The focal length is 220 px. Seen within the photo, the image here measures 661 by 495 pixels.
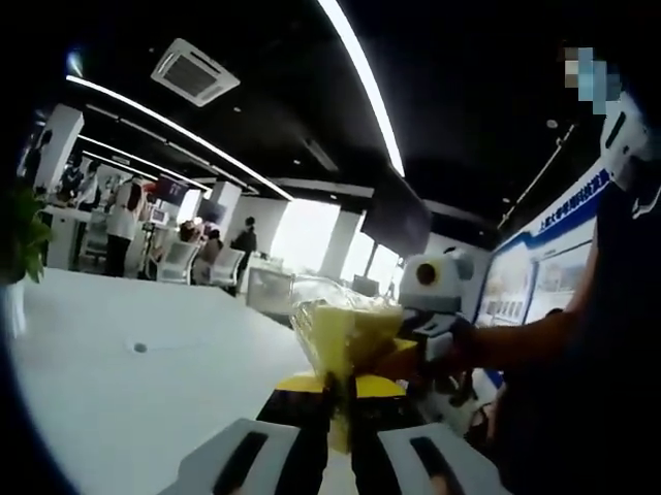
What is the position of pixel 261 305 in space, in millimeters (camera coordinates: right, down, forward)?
(-552, 266, 1424)

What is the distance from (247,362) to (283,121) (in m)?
3.05

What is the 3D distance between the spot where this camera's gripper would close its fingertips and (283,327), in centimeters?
92.3

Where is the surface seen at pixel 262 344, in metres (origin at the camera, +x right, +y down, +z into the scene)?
(-0.285, 0.280, 0.718)

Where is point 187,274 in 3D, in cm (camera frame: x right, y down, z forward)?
(-174.9, 8.5, 202.8)

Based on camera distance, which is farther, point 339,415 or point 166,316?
point 166,316

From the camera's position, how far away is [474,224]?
3365mm

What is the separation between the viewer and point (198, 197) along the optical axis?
5.20 m

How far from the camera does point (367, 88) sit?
1.26 metres

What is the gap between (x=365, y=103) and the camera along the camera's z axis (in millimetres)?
1906

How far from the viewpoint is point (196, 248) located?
2.04 metres

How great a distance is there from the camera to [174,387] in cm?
30.6

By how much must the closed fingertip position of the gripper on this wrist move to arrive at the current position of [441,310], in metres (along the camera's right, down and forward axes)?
(0.117, 0.000, 0.106)

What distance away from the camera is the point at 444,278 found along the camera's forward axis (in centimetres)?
22.8

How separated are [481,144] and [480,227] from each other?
76.14 inches

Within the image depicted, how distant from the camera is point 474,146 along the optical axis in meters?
1.90

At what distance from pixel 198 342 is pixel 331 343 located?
63.6 cm

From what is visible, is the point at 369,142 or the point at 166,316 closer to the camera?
the point at 166,316

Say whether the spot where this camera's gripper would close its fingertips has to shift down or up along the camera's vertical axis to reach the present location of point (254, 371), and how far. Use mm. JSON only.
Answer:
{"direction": "down", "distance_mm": 242}

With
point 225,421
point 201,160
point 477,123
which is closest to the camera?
point 225,421

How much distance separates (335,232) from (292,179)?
1536 millimetres

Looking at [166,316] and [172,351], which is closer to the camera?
[172,351]

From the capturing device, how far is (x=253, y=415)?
0.35 meters

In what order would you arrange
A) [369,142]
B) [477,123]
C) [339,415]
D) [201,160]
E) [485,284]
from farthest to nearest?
[201,160]
[485,284]
[369,142]
[477,123]
[339,415]

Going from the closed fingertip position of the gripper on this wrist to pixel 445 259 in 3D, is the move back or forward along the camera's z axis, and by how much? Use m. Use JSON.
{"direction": "forward", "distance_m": 0.106}

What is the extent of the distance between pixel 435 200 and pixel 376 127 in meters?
1.79

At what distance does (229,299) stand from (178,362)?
0.71 metres
